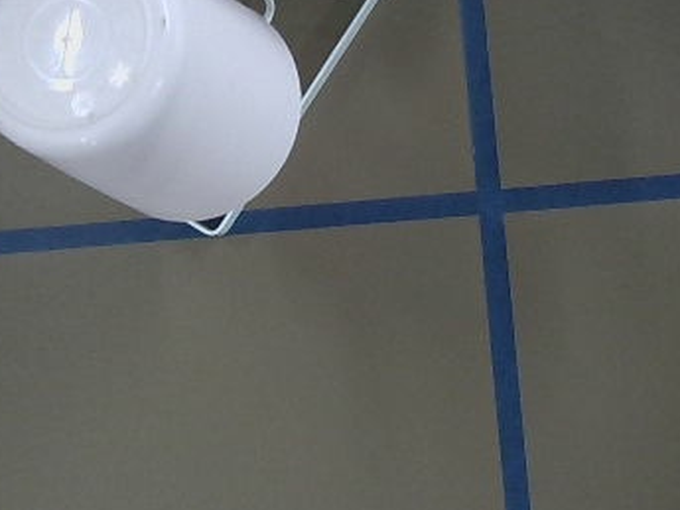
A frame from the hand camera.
Prompt: Quick one: point (140, 499) nearer the lens than point (198, 16)? Yes or no?
Response: no

Prompt: Report the depth value at point (257, 231). Report lengths in inches.
Response: Close to 14.8 inches.

Prompt: I need to know: is point (477, 253) over 40 inches from the camera? Yes or no?
Response: no

Prompt: Say how far point (198, 16) is from point (101, 507). Report lengths in inches.
Response: Roughly 9.2 inches.

Prompt: How far do you reckon point (373, 361) is from point (140, 499) in inches?
Response: About 4.3 inches.

Prompt: does the camera sit more than 7 inches from point (373, 361)
Yes or no?
Response: yes

Prompt: Depth to point (105, 312), please. Report lengths in inches.
Response: Depth: 15.0 inches.

